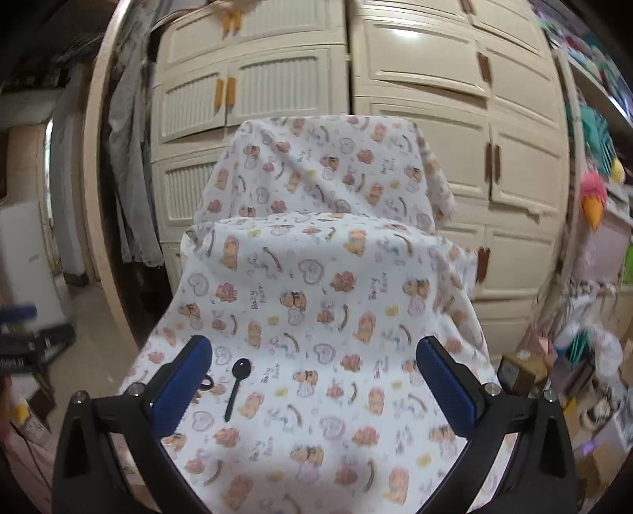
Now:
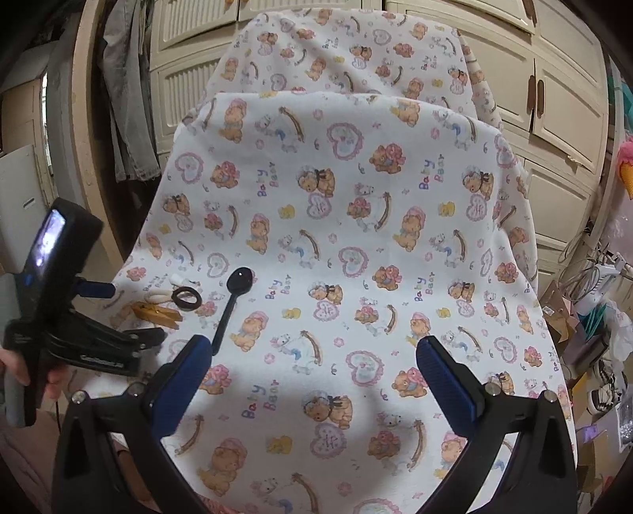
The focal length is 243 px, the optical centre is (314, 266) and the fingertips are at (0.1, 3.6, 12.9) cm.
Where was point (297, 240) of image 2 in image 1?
[282, 339]
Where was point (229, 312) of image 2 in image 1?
[236, 392]
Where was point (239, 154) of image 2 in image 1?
[236, 279]
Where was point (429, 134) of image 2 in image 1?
[373, 259]
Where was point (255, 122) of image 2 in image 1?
[246, 257]
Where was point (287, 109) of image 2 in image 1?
[269, 249]
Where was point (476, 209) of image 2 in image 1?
[416, 308]
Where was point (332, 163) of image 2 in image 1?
[303, 287]
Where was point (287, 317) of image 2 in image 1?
[278, 395]
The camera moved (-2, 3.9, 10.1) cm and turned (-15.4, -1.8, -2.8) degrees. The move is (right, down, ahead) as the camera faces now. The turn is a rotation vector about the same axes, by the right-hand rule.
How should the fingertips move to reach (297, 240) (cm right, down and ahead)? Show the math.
Match in image 1: (282, 339)
Lens distortion: too large to triangulate
Depth ≈ 26.8 cm
Right of the camera = (x - centre x) · depth / focal length = (297 - 314) · 26.8 / 243 = -1.9 cm
Down from the camera = (y - centre y) · depth / focal length = (240 - 266) · 26.8 / 243 = -2.9 cm
From the fingertips = (right, down, depth) - fingertips = (-1.9, -2.9, 26.8) - (0.1, 3.6, 12.9) = (-2.0, -6.5, 13.9) cm
Between the fingers? no
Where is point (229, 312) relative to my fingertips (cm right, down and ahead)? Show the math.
Match in image 1: (236, 392)
Lens distortion: too large to triangulate
Depth ≈ 23.4 cm
Right of the camera ≈ -8.6 cm
Down from the camera ≈ 4.6 cm
From the fingertips = (right, down, depth) - fingertips = (-8.6, 4.6, 23.4) - (0.1, 3.6, 12.9) = (-8.7, 1.0, 10.5) cm
Between the fingers? no
